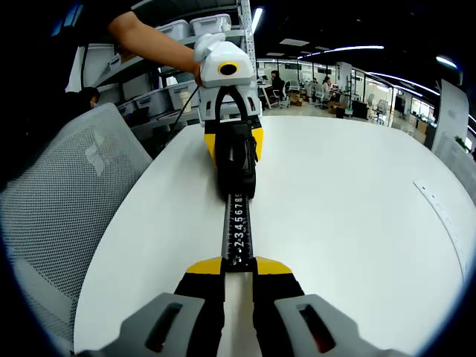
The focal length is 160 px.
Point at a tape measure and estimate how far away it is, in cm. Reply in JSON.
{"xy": [236, 230], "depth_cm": 14.4}
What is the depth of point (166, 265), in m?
0.13
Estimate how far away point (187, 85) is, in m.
0.99
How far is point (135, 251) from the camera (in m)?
0.14
